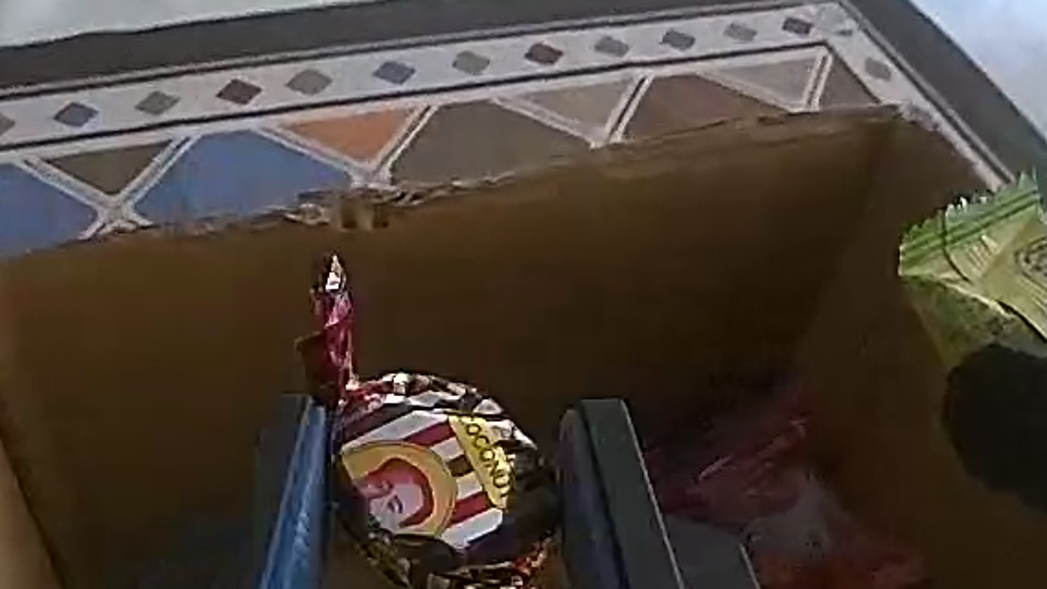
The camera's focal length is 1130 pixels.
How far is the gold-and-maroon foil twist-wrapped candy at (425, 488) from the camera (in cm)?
12.6
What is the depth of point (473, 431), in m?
0.12
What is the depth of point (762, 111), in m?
0.52
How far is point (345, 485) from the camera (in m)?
0.12
